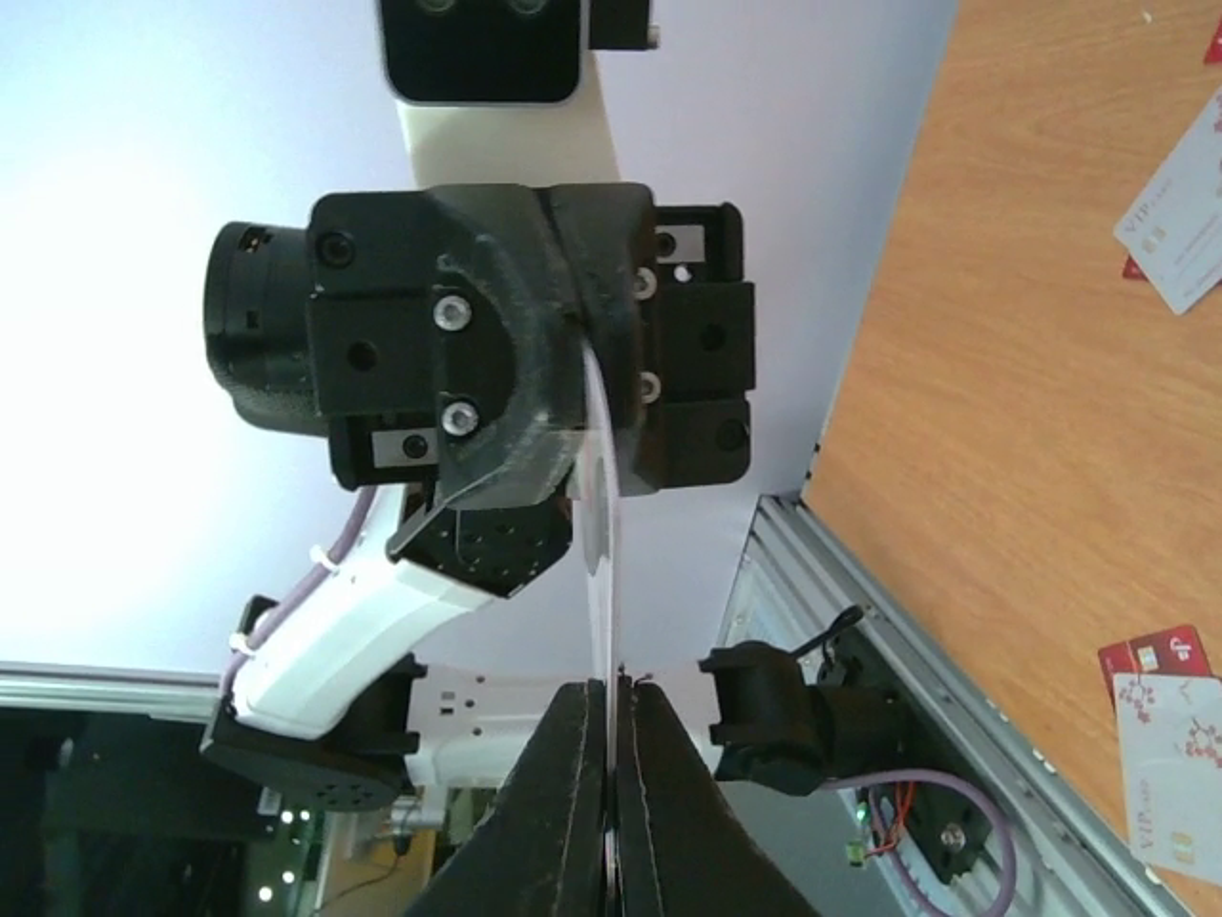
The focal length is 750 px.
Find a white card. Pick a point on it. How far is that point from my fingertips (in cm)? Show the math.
Where the fingertips would meet: pixel (610, 719), depth ≈ 9.5 cm
White card: pixel (1169, 715), depth ≈ 34.7 cm
Ahead = object depth - fingertip depth = 34.7 - 9.5 = 25.2 cm
Right of the fingertips ≈ 26.3 cm
Down from the fingertips ≈ 8.9 cm
Straight-line distance = √(ahead² + right² + down²) = √(25.2² + 26.3² + 8.9²) = 37.5 cm
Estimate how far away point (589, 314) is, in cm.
9.5
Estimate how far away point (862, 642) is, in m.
0.577
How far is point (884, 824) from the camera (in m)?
0.497
